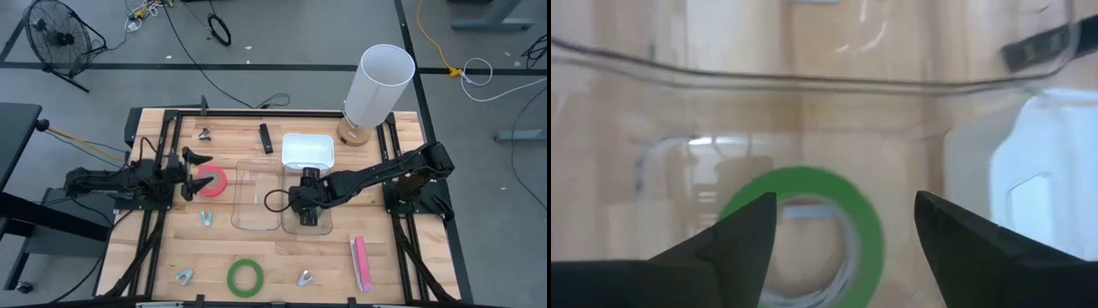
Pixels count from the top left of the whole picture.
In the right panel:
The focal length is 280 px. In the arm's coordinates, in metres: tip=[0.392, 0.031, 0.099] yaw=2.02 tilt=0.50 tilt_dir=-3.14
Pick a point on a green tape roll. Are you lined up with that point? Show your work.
Green tape roll: pixel (808, 226)
Going straight down, the gripper lands at: (808, 192)
Error right in the picture ≈ 0.004 m
Error up in the picture ≈ -0.028 m
Picture right, in the arm's axes = (cos(yaw), sin(yaw)) = (cos(2.02), sin(2.02)) = (-0.434, 0.901)
Picture up, in the arm's axes = (-sin(yaw), cos(yaw)) = (-0.901, -0.434)
Move = error right * picture right + error up * picture up = 0.004 * (-0.434, 0.901) + (-0.028) * (-0.901, -0.434) = (0.023, 0.016) m
Goal = tip + move = (0.392, 0.031) + (0.023, 0.016) = (0.415, 0.047) m
Length of the move = sqrt(0.023^2 + 0.016^2) = 0.028 m
Lined up (within 0.02 m)? 0.028 >= 0.02, so no
